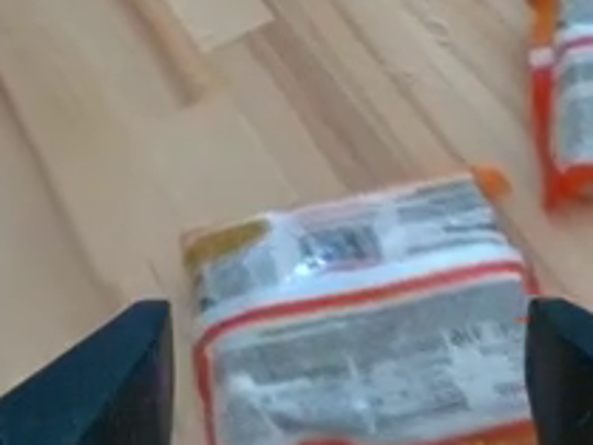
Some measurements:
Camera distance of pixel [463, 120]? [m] 0.424 metres.
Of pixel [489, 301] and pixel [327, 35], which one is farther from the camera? Pixel [327, 35].
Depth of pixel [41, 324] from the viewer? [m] 0.385 metres.
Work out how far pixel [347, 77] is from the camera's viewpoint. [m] 0.441 metres.
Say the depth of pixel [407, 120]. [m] 0.426 metres.
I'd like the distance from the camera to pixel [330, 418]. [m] 0.328 metres.
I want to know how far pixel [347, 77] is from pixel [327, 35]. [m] 0.029 metres.
